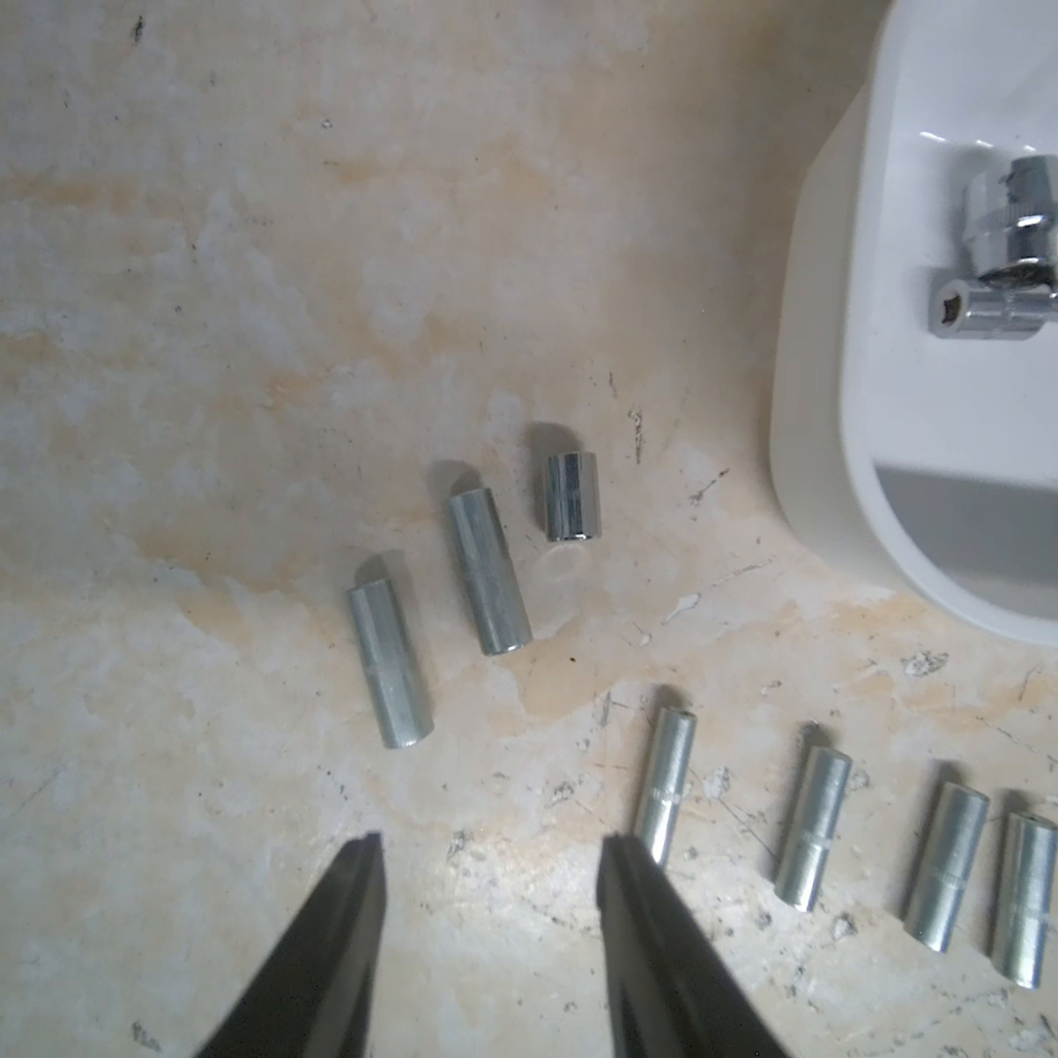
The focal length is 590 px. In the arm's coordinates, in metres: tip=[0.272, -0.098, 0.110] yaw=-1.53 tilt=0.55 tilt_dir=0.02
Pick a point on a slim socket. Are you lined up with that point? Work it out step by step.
Slim socket: at (825, 765)
Going straight down, the gripper lands at: (504, 720)
Gap right in the image ~ 0.101 m
Gap up in the image ~ -0.011 m
Image right, in the arm's axes = (cos(yaw), sin(yaw)) = (cos(-1.53), sin(-1.53)) = (0.041, -0.999)
Image up, in the arm's axes = (-sin(yaw), cos(yaw)) = (0.999, 0.041)
Move = gap right * image right + gap up * image up = 0.101 * (0.041, -0.999) + (-0.011) * (0.999, 0.041) = (-0.007, -0.101) m
Target = tip + move = (0.272, -0.098) + (-0.007, -0.101) = (0.265, -0.199) m
Distance to move = sqrt((-0.007)**2 + (-0.101)**2) = 0.101 m
Lined up (within 0.02 m)? 0.101 >= 0.02, so no
